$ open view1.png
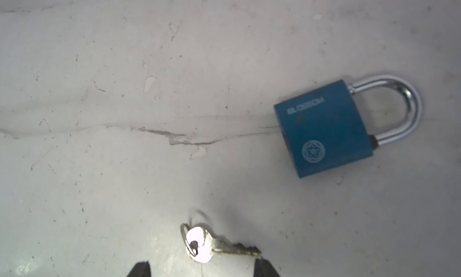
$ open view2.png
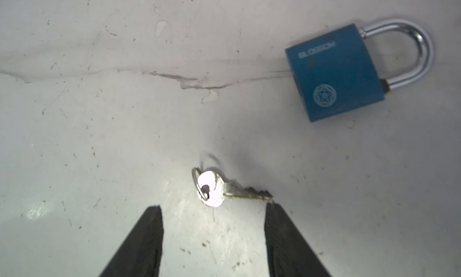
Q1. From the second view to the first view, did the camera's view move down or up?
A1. up

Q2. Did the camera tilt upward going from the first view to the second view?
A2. no

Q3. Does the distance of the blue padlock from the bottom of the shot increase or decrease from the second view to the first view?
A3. decrease

